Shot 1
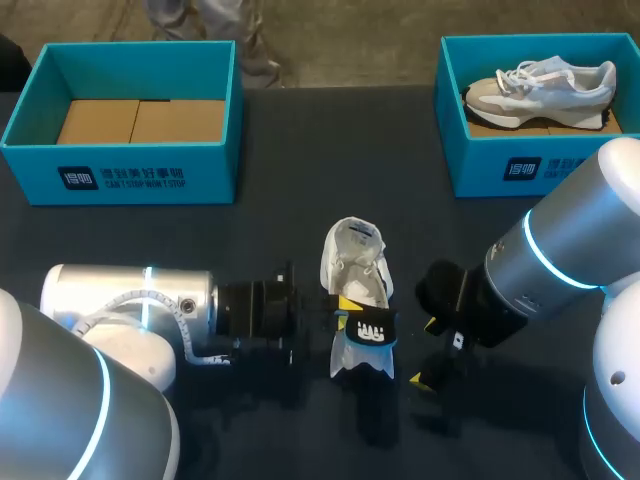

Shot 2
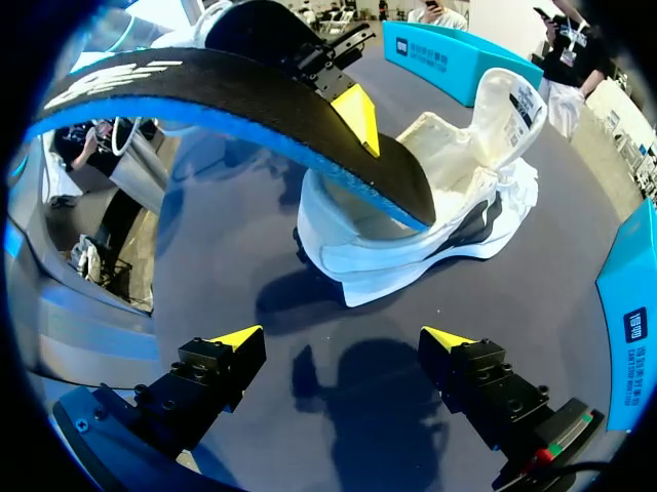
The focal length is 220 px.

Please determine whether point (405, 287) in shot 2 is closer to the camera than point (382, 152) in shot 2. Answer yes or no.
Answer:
no
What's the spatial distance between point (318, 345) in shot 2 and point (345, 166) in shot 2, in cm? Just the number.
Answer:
16.6
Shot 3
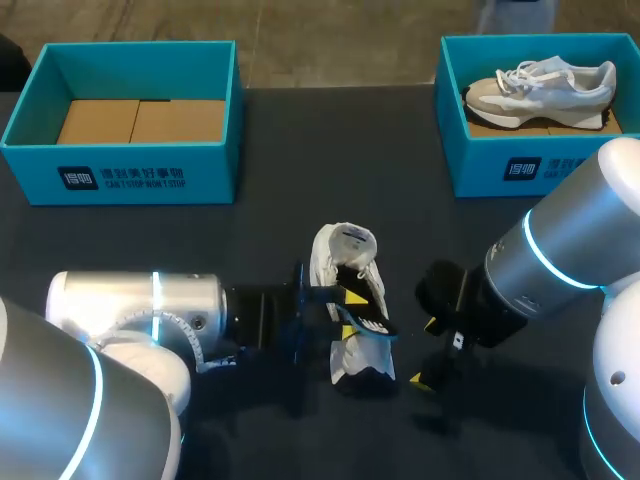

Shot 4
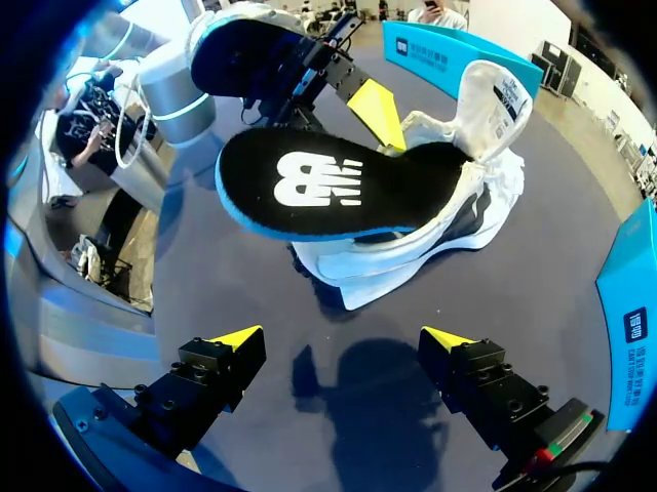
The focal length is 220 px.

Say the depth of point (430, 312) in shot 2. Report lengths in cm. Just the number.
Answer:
18.7
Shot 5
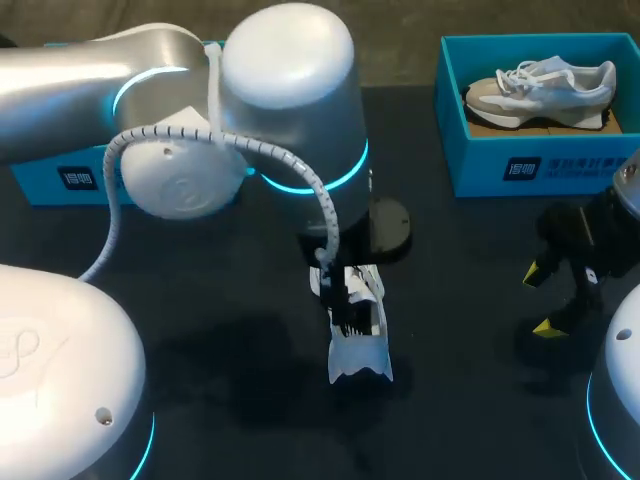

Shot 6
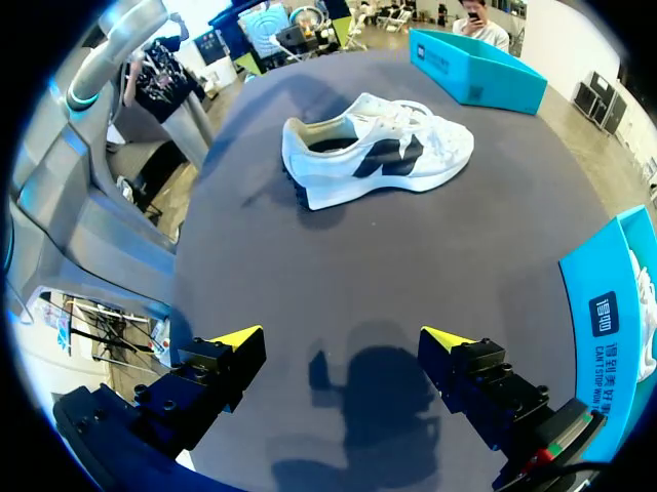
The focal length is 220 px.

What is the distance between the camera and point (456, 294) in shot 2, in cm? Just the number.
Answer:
19.0
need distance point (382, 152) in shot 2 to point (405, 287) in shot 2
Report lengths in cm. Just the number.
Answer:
13.2
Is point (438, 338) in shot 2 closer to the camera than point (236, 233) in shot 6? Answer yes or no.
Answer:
yes
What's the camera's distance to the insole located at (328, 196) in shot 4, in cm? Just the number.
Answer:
7.8
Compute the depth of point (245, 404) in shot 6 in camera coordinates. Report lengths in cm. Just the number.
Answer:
20.8
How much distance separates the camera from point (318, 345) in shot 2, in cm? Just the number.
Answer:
18.8
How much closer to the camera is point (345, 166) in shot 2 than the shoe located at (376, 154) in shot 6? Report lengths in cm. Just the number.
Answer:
15.7
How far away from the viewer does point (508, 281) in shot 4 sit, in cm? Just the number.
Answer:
18.5
